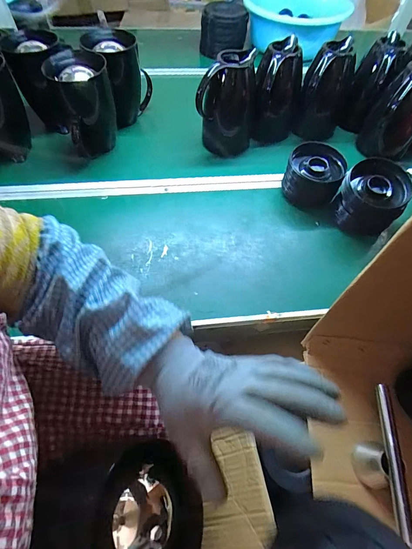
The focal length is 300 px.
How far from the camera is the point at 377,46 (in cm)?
77.7

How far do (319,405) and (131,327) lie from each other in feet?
0.551

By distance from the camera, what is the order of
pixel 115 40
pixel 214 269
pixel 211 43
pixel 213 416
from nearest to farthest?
pixel 213 416 → pixel 214 269 → pixel 115 40 → pixel 211 43

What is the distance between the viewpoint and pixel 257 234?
64.1 cm

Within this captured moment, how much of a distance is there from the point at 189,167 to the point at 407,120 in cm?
54.6

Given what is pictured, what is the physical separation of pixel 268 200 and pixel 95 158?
47.5cm

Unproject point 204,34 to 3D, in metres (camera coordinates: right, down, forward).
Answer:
(-0.006, -0.896, 1.117)

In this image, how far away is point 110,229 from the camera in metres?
0.645

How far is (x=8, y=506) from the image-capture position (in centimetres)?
20.1

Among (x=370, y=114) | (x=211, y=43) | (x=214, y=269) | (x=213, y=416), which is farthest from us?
(x=211, y=43)

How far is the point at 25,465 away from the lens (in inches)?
9.11

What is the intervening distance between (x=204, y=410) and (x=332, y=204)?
0.577 meters

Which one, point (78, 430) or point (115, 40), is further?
point (115, 40)

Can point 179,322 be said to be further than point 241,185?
No

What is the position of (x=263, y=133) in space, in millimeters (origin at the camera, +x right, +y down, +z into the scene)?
(154, -380, 808)

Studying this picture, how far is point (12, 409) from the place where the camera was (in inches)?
10.14

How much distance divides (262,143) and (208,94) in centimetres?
20.8

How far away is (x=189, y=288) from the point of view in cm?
57.2

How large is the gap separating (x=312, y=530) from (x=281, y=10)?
1.609m

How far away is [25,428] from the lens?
9.96 inches

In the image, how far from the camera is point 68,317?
288mm

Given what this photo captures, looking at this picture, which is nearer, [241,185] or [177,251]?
[177,251]

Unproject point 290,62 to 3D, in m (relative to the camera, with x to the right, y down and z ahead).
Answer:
(0.200, -0.503, 0.713)
